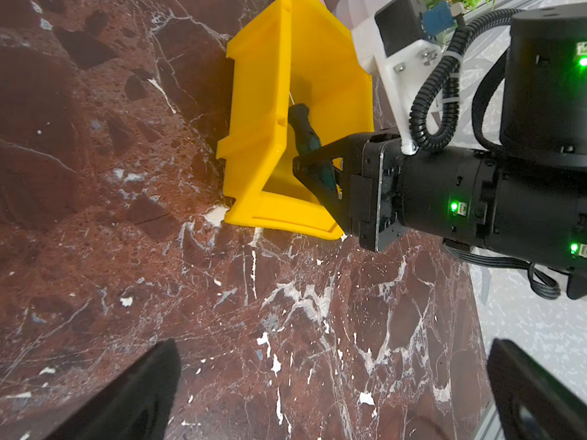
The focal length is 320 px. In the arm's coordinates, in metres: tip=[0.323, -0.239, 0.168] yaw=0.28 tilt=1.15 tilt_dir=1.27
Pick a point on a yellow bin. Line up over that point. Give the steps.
Yellow bin: at (310, 68)
Spot straight below the gripper: (126, 340)
Offset right in the image ≈ 0.104 m
Offset up in the image ≈ 0.232 m
Image right, in the arm's axes = (cos(yaw), sin(yaw)) = (cos(0.28), sin(0.28)) = (0.961, 0.276)
Image up, in the arm's axes = (-sin(yaw), cos(yaw)) = (-0.276, 0.961)
Move = offset right × image right + offset up × image up = 0.104 × (0.961, 0.276) + 0.232 × (-0.276, 0.961) = (0.036, 0.252) m
Goal = tip + move = (0.323, -0.239) + (0.036, 0.252) = (0.359, 0.013) m
Length of the move = √(0.036² + 0.252²) = 0.255 m
Lined up to begin with (within 0.02 m)? 0.255 ≥ 0.02, so no
